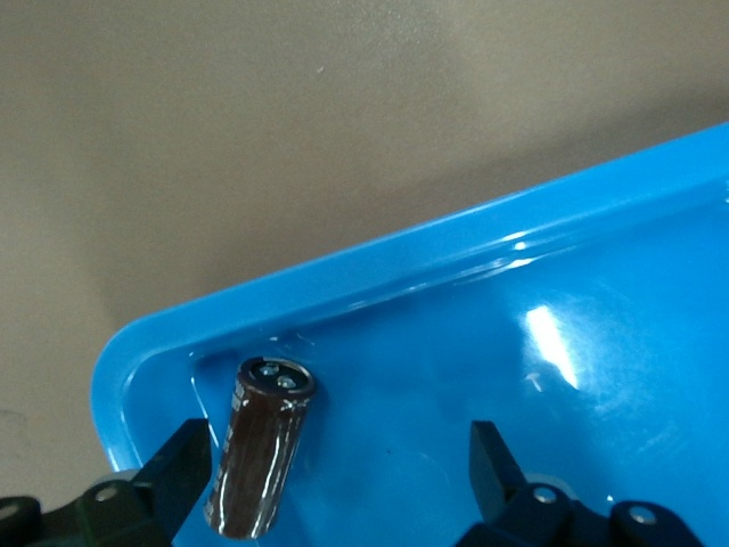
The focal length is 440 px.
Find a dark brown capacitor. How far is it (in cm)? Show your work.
Pixel: (259, 445)
Opposite edges: (226, 441), (293, 458)
Size in pixels = √((293 - 226)² + (458 - 441)²) = 69 px
Physical size ≈ 2.5 cm
Depth = focal length · physical size / size in pixels = 440 · 2.5 / 69 = 15.9 cm
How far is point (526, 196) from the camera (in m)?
0.125
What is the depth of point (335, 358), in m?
0.172
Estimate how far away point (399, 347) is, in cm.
16.7
